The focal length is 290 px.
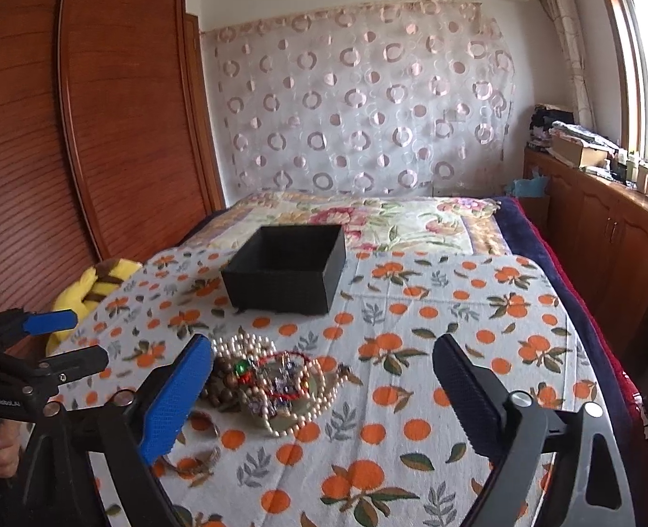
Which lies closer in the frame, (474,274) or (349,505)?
(349,505)

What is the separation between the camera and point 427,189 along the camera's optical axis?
6.800 feet

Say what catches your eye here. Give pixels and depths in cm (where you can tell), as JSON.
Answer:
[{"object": "wooden wardrobe", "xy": [88, 106]}, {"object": "floral quilt", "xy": [371, 220], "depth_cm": 123.6}, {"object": "wooden cabinet", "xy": [607, 234]}, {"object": "box", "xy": [286, 267]}]

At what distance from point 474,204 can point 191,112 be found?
1.48m

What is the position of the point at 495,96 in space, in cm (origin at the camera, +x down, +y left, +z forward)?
(-118.2, -122.6, 155.5)

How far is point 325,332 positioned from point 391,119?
6.496 ft

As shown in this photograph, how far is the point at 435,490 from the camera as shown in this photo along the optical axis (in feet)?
0.48

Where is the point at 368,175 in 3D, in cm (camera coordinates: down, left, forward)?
(-66.9, -33.6, 212.4)

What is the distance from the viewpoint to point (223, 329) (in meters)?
0.32

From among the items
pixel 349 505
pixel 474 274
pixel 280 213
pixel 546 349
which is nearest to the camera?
pixel 349 505

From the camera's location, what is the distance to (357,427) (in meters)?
0.20

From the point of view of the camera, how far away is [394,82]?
1725 millimetres

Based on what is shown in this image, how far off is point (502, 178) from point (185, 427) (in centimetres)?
233.0

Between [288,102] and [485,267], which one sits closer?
[485,267]

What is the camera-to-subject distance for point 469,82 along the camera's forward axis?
61.60 inches

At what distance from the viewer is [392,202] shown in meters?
1.37

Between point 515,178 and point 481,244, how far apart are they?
4.437 ft

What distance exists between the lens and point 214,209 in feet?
4.91
